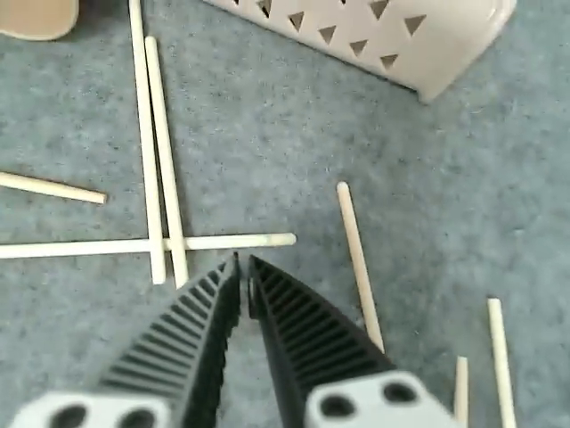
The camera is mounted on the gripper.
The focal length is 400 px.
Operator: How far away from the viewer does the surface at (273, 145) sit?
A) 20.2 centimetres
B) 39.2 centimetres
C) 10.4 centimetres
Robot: A
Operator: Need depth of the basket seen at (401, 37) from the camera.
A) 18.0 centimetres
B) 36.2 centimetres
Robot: A
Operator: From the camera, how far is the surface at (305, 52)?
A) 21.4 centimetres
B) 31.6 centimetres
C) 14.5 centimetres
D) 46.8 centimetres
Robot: A
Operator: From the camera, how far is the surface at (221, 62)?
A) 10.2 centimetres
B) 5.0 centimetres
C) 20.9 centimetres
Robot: C
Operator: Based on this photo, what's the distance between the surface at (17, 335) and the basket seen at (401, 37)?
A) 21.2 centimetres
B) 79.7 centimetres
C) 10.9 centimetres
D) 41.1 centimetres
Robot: A
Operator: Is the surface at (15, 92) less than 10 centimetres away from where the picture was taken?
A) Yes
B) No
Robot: B
